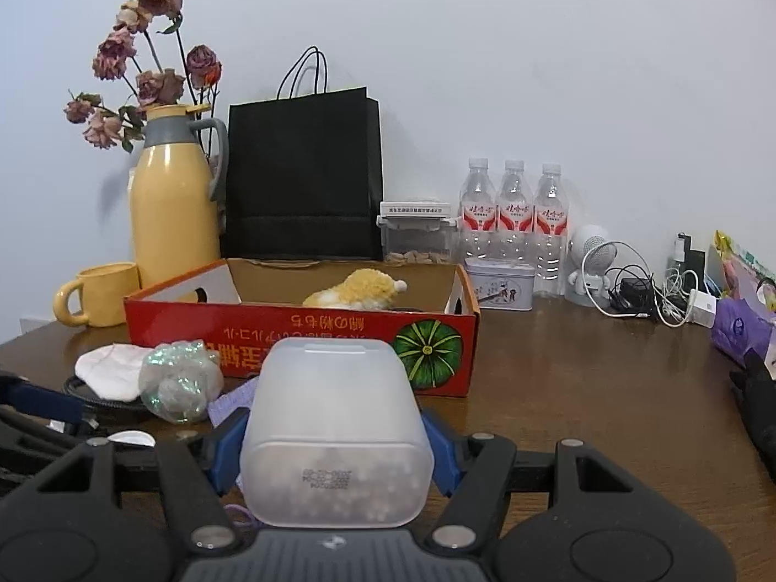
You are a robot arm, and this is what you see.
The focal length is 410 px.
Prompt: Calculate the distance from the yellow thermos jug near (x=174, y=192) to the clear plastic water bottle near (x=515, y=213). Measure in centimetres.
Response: 51.9 cm

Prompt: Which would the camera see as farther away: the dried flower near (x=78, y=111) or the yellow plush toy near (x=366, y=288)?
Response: the dried flower

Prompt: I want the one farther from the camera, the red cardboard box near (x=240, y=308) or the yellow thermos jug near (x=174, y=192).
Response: the yellow thermos jug

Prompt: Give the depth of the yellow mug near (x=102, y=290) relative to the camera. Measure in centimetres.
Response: 50.2 cm

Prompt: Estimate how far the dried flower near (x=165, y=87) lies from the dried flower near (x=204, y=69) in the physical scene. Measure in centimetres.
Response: 7.2 cm

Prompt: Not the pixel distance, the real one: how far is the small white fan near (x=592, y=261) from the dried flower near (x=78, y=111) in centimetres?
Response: 97.7 cm

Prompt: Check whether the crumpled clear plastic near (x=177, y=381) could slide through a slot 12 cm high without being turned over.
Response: yes

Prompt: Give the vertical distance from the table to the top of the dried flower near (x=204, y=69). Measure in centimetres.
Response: 41.3 cm

